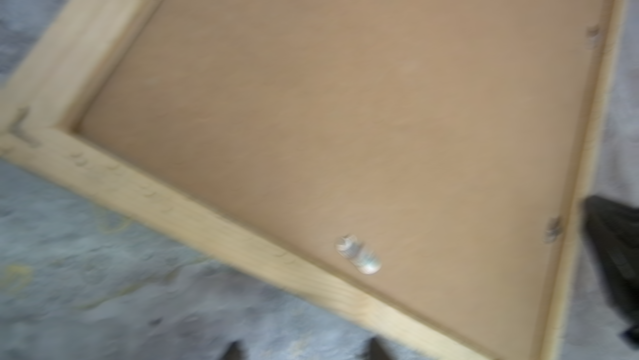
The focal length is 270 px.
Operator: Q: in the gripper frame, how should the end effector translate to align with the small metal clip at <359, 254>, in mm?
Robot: Right 30 mm, up 1 mm.
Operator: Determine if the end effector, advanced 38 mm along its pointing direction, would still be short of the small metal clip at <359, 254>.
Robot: Yes.
